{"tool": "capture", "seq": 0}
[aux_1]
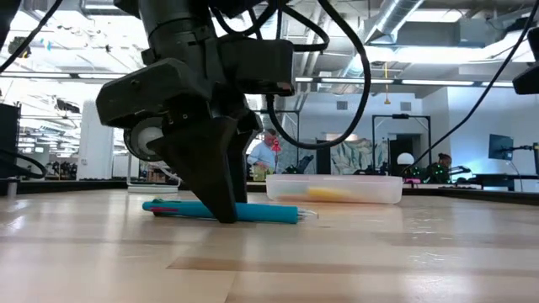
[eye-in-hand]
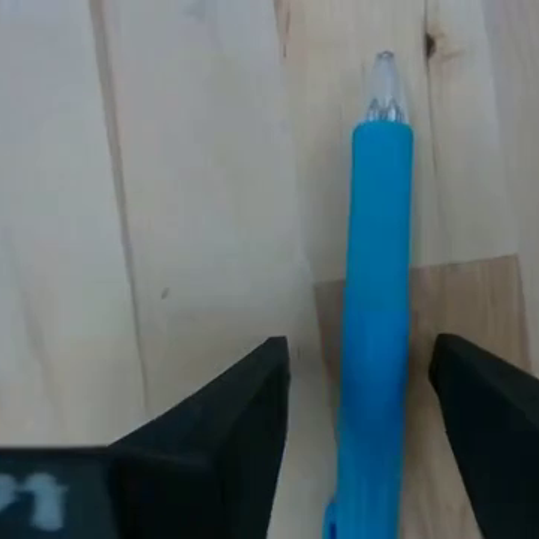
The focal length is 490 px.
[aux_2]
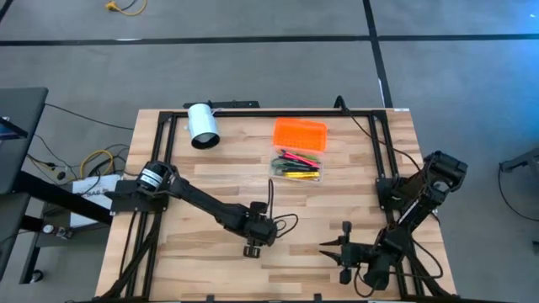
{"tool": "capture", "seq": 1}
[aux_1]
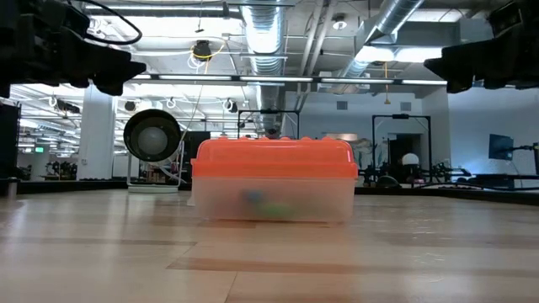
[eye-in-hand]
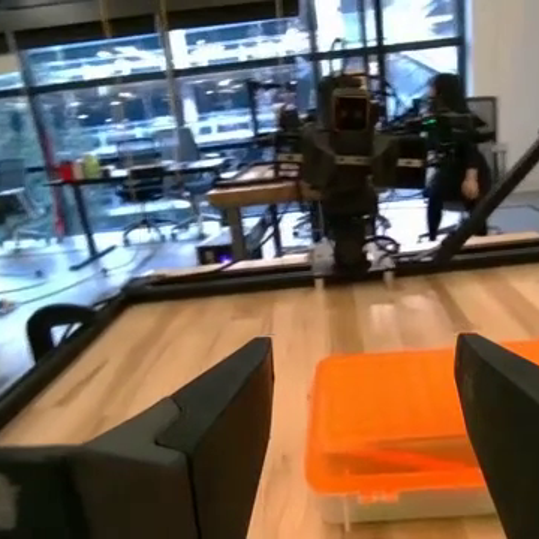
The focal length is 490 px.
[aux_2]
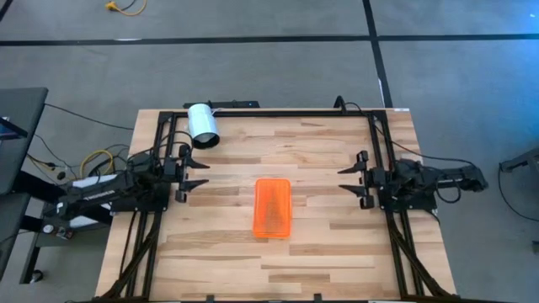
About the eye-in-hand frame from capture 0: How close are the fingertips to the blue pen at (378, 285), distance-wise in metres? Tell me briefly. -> The gap is 0.027 meters.
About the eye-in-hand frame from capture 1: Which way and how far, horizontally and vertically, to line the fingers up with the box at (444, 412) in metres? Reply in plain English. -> 0.066 meters to the right and 0.135 meters down in the gripper frame.
